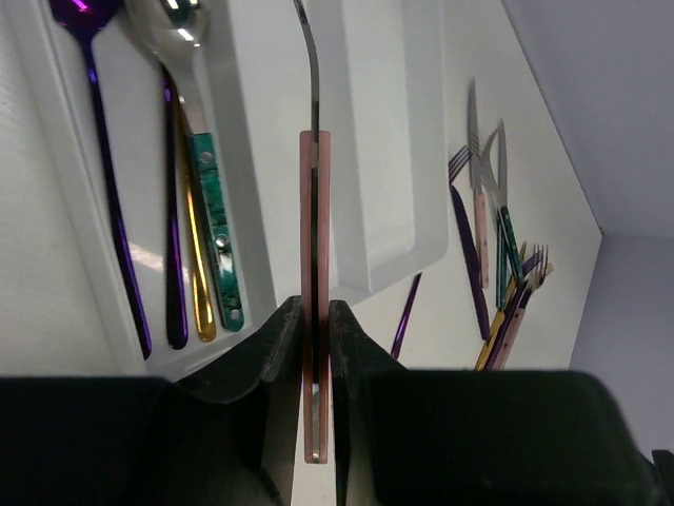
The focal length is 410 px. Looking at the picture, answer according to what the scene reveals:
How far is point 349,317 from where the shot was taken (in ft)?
0.393

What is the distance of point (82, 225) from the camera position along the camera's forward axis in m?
0.184

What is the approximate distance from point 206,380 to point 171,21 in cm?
17.6

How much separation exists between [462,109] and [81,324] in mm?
376

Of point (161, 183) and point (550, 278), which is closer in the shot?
point (161, 183)

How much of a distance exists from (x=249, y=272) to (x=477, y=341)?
13.72 inches

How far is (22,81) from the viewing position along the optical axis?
0.559ft

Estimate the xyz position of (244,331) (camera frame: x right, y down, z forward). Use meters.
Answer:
(-0.055, 0.045, 0.258)

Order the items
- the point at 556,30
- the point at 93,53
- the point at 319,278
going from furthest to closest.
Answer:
1. the point at 556,30
2. the point at 93,53
3. the point at 319,278

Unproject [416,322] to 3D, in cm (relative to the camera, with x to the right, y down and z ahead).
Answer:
(8.2, 6.1, 40.3)

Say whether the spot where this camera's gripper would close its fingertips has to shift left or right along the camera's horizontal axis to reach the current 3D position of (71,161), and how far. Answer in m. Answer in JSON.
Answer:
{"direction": "left", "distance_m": 0.101}

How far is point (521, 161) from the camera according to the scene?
0.525 meters

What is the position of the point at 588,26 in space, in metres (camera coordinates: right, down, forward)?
(0.287, -0.261, 0.457)

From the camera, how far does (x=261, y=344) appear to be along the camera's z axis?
9.8 cm

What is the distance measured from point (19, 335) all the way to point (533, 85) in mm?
583

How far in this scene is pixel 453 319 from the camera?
0.454 m

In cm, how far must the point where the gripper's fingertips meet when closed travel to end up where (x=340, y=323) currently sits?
3.6

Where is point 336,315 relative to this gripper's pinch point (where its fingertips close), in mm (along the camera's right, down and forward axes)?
(7, 0, -28)

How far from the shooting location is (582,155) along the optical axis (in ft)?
2.184

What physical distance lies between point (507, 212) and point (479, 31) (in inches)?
7.72

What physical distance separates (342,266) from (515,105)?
340 millimetres

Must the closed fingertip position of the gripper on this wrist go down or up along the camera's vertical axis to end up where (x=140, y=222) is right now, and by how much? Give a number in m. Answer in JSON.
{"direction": "up", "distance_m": 0.035}

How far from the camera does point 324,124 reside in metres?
0.282

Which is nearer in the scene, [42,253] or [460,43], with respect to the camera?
[42,253]

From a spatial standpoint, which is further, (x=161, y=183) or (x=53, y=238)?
(x=161, y=183)

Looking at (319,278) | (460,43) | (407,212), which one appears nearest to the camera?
(319,278)

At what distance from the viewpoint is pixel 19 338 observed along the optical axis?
0.596 ft
